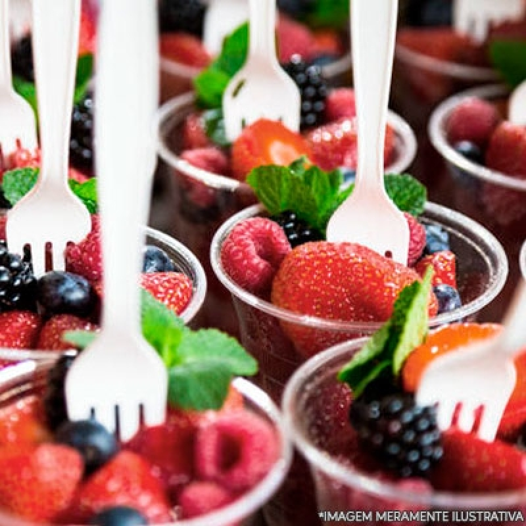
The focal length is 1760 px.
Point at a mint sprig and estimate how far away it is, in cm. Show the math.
Pixel: (187, 357)
Opposite edges: (69, 332), (249, 375)
Size in the image = sqrt((249 - 69)**2 + (375 - 332)**2) = 185 px
Physical size ~ 4.8 cm
Distance from the camera = focal length * physical size / size in the image = 1760 * 4.8 / 185 = 45.7 cm
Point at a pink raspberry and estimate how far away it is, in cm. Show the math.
Pixel: (235, 450)
Opposite edges: (194, 463), (276, 436)
Size in the image = sqrt((276 - 194)**2 + (463 - 436)**2) = 86 px
Physical size ~ 2.1 cm
Distance from the camera = focal length * physical size / size in the image = 1760 * 2.1 / 86 = 43.0 cm
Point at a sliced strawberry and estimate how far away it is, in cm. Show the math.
Pixel: (265, 147)
Opposite edges: (232, 156), (302, 138)
Size in the image = sqrt((302 - 232)**2 + (156 - 138)**2) = 72 px
Physical size ~ 2.4 cm
Distance from the camera = focal length * physical size / size in the image = 1760 * 2.4 / 72 = 58.7 cm
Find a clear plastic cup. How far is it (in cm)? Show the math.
Pixel: (221, 198)
Opposite edges: (169, 221), (408, 127)
Size in the image = sqrt((408 - 169)**2 + (221 - 127)**2) = 257 px
Physical size ~ 8.7 cm
Distance from the camera = focal length * physical size / size in the image = 1760 * 8.7 / 257 = 59.6 cm
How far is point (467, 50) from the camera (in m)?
0.723
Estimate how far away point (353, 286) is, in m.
0.503
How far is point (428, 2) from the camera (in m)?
0.761
